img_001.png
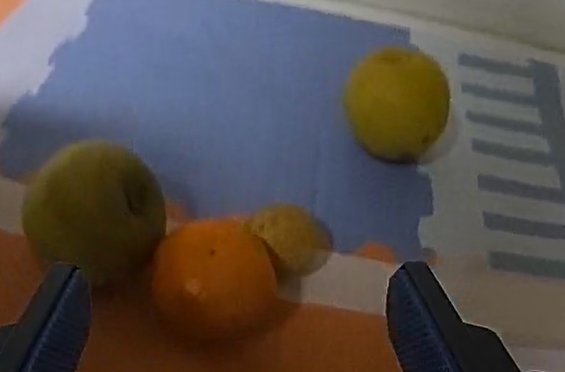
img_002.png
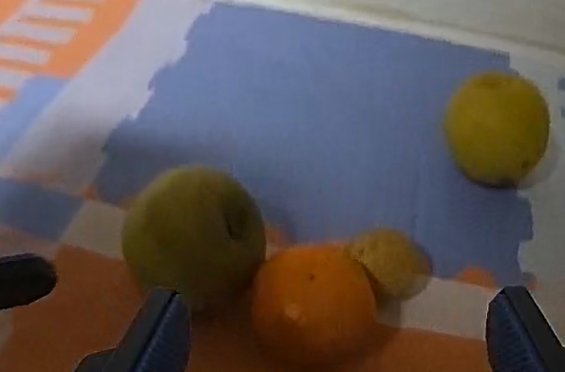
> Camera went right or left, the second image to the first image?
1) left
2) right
2)
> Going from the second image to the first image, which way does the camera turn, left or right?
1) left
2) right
2)
